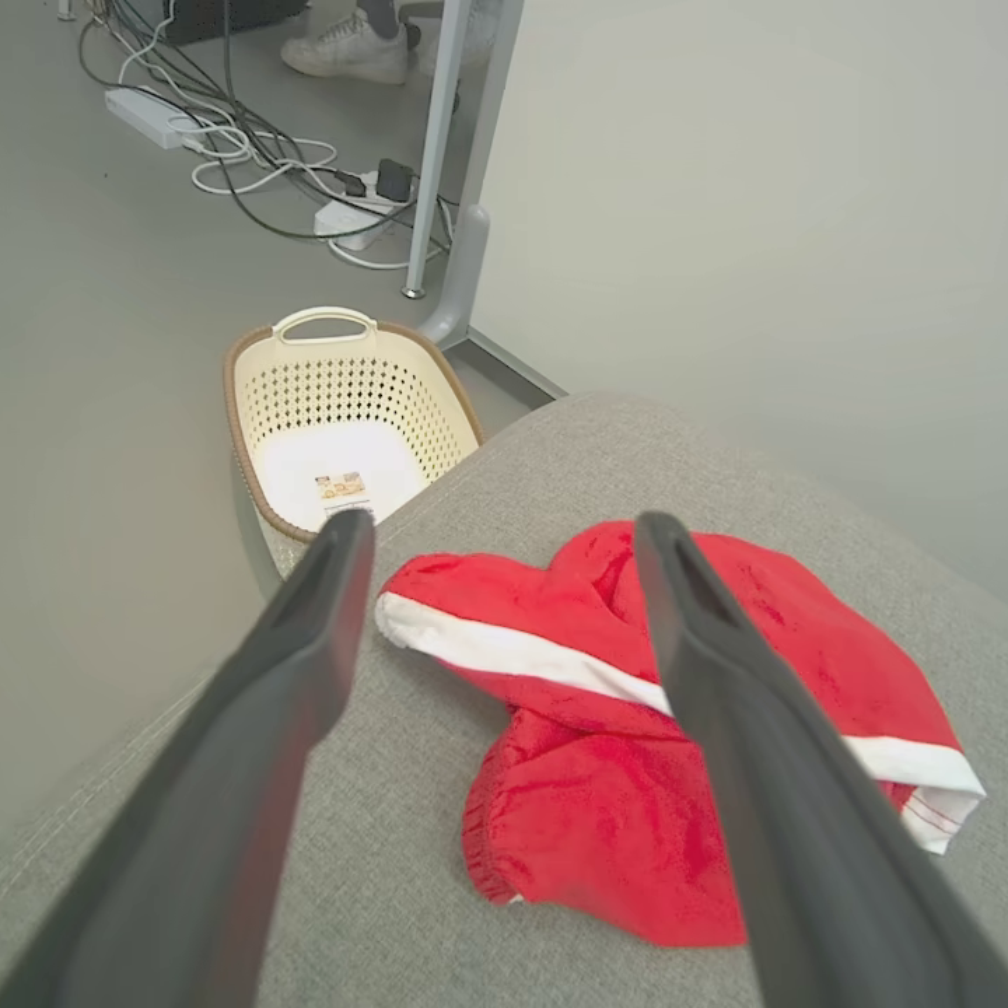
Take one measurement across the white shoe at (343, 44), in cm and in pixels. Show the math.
True span: about 27.2 cm
Endpoints: (298, 39), (406, 51)
Apparent span = sqrt((406 - 298)^2 + (51 - 39)^2) = 109 px
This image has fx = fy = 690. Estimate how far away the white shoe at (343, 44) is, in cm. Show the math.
Distance = focal length * true span / apparent span = 690 * 27.2 / 109 = 172.2 cm
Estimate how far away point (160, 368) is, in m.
0.95
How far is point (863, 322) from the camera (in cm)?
64.4
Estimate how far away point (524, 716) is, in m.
0.26
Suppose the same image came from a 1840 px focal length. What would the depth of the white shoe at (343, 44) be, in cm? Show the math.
Distance = focal length * true span / apparent span = 1840 * 27.2 / 109 = 459.2 cm
